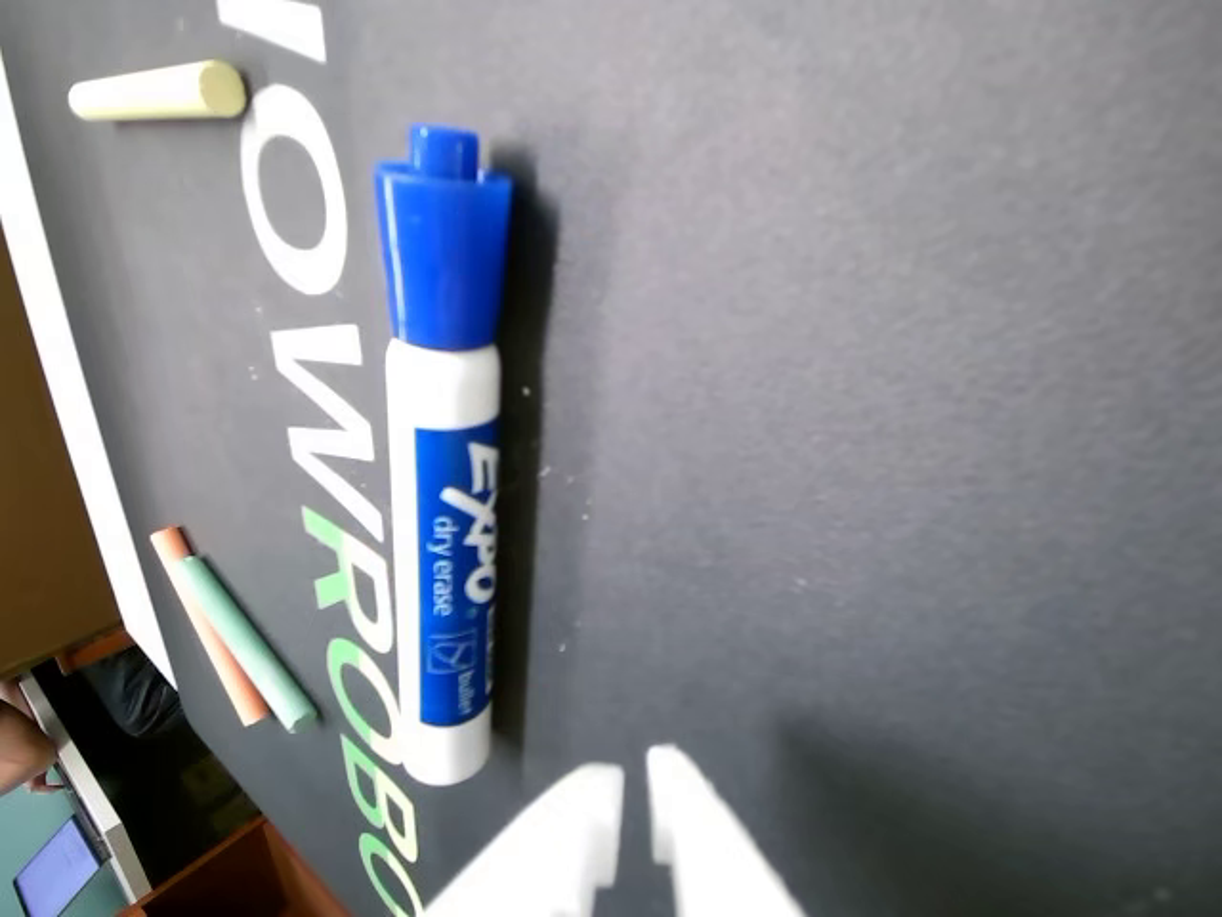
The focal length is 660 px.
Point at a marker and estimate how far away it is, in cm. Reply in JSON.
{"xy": [443, 211], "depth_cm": 8.3}
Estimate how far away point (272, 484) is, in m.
0.181
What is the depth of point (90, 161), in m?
0.195
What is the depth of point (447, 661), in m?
0.119
